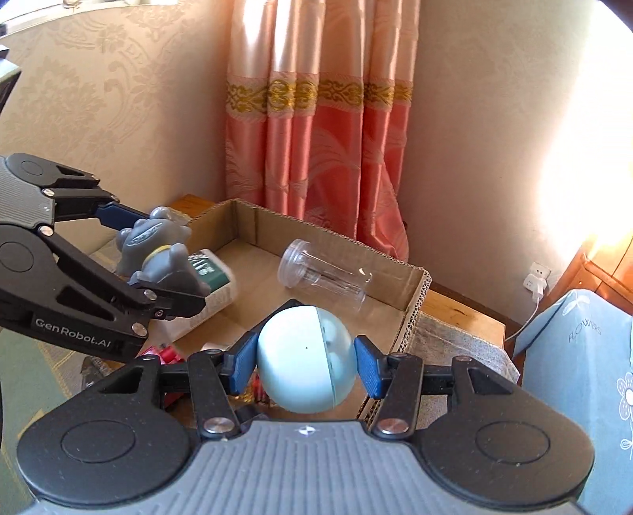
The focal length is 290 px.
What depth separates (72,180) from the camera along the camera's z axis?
0.452 ft

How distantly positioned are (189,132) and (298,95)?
204 mm

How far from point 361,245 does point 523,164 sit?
2.588 feet

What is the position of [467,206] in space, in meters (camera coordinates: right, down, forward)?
(0.537, -0.218, 0.862)

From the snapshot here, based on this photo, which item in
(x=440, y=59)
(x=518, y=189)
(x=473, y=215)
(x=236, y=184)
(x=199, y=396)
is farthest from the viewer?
(x=473, y=215)

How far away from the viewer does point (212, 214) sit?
334 millimetres

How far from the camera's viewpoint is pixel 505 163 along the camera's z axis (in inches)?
28.26

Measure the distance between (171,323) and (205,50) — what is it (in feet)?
1.486

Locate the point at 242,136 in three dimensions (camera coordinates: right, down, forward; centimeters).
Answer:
(-11.1, -23.8, 47.1)

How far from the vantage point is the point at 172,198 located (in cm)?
49.4

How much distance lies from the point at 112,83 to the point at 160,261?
346mm

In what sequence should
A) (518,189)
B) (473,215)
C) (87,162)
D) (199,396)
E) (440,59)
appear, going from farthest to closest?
(473,215) → (518,189) → (440,59) → (87,162) → (199,396)

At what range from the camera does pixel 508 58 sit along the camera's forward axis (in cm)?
52.7

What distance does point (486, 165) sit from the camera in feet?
2.484

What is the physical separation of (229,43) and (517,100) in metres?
0.792

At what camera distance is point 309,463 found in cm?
4.7

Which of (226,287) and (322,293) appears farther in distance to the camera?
(322,293)

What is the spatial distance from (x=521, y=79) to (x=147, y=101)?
943 mm

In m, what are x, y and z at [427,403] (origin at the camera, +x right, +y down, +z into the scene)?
(0.117, 0.126, 0.247)

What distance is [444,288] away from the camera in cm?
107.7

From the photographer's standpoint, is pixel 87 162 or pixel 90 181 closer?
pixel 90 181

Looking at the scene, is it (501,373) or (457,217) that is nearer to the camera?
(501,373)

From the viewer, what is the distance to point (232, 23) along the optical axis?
363mm
